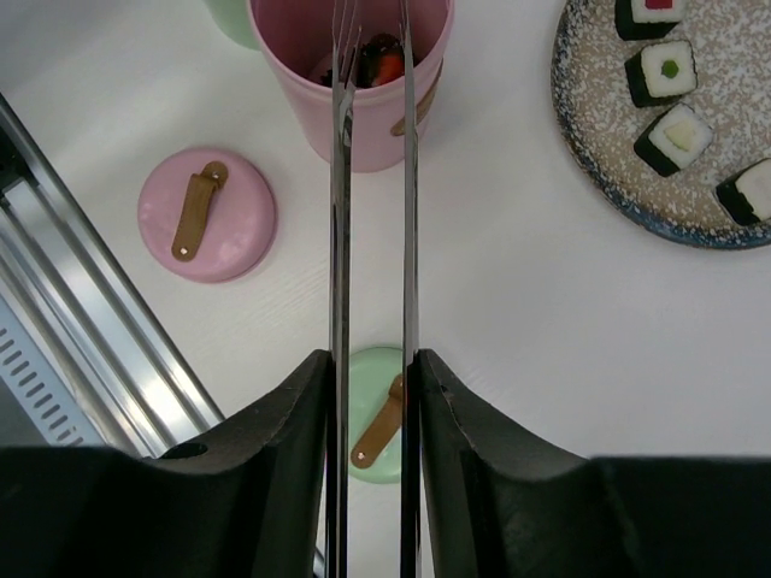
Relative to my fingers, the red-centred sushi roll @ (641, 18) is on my right.
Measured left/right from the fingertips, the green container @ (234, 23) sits 11 cm left.
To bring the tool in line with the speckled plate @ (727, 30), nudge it right.
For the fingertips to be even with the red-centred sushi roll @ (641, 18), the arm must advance 31 cm.
